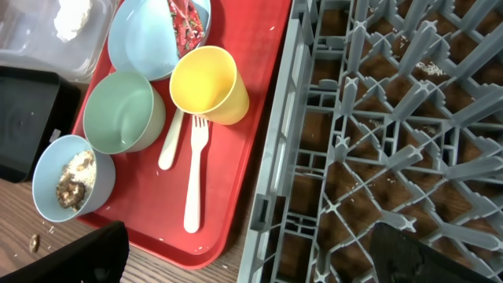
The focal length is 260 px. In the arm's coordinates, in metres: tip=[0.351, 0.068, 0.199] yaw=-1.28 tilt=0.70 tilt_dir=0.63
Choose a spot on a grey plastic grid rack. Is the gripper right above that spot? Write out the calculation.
Grey plastic grid rack: pixel (334, 98)
Going straight down, the gripper lands at: (298, 211)
Error right in the image ≈ 0.046 m
Error up in the image ≈ 0.126 m
Image right, in the arm's axes = (cos(yaw), sin(yaw)) = (cos(-1.28), sin(-1.28)) = (0.287, -0.958)
Image up, in the arm's axes = (-sin(yaw), cos(yaw)) = (0.958, 0.287)
Move = error right × image right + error up × image up = 0.046 × (0.287, -0.958) + 0.126 × (0.958, 0.287) = (0.134, -0.008) m
Target = tip + move = (0.351, 0.068) + (0.134, -0.008) = (0.485, 0.060) m
Distance to move = √(0.134² + (-0.008)²) = 0.134 m
Lined up (within 0.02 m)? 0.134 ≥ 0.02, so no
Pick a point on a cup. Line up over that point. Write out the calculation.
Cup: pixel (207, 85)
Going straight down, the gripper lands at: (298, 211)
Error right in the image ≈ -0.103 m
Error up in the image ≈ 0.150 m
Image right, in the arm's axes = (cos(yaw), sin(yaw)) = (cos(-1.28), sin(-1.28)) = (0.287, -0.958)
Image up, in the arm's axes = (-sin(yaw), cos(yaw)) = (0.958, 0.287)
Move = error right × image right + error up × image up = -0.103 × (0.287, -0.958) + 0.150 × (0.958, 0.287) = (0.114, 0.142) m
Target = tip + move = (0.351, 0.068) + (0.114, 0.142) = (0.465, 0.210) m
Distance to move = √(0.114² + 0.142²) = 0.182 m
Lined up already (within 0.02 m)? 0.182 ≥ 0.02, so no
